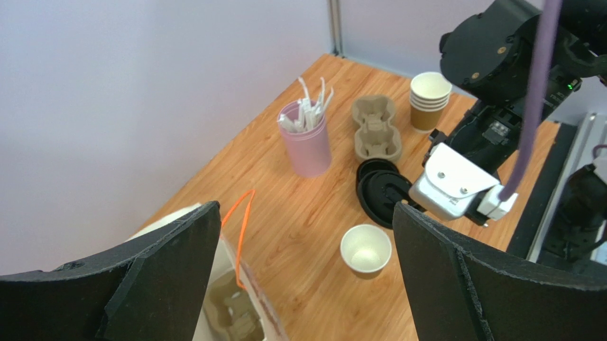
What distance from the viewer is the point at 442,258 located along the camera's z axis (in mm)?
94

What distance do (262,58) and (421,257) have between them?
82.1 cm

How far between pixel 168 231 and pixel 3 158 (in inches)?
23.05

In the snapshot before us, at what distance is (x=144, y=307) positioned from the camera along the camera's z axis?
80mm

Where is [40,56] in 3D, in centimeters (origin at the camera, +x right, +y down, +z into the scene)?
(-41.2, -18.1, 46.9)

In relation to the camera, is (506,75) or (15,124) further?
(15,124)

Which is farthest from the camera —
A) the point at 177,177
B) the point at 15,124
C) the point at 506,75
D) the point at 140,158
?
the point at 177,177

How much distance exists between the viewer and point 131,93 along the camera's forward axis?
60.0 cm

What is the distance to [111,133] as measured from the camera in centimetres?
60.2

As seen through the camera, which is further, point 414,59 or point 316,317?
point 414,59

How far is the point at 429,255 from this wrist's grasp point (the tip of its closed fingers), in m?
0.062

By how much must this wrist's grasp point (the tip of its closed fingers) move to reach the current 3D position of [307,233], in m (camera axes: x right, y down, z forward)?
(0.000, 0.112, 0.525)

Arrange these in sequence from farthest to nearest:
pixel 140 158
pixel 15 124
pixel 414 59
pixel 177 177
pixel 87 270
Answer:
pixel 414 59 > pixel 177 177 > pixel 140 158 > pixel 15 124 > pixel 87 270

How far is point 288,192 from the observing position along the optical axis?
74.3 cm

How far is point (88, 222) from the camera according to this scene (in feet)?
2.106

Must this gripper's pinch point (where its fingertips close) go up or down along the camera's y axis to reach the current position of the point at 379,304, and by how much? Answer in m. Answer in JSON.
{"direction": "down", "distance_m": 0.224}

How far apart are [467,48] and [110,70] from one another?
58.5 centimetres

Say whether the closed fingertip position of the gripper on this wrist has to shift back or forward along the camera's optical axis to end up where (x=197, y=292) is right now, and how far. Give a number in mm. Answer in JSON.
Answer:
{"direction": "back", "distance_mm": 32}

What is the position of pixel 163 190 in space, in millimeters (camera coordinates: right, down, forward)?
(-359, 43, 762)

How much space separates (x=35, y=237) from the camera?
0.572m

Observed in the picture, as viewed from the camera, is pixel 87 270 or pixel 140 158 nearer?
pixel 87 270

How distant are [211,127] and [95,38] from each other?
325 mm

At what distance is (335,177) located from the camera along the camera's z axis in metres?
0.748

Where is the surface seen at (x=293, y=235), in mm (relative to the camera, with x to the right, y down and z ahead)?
(-32, 136, 675)

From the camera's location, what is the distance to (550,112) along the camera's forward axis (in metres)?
0.261

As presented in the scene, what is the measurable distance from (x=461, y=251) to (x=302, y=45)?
0.956 m

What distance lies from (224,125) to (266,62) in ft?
0.697
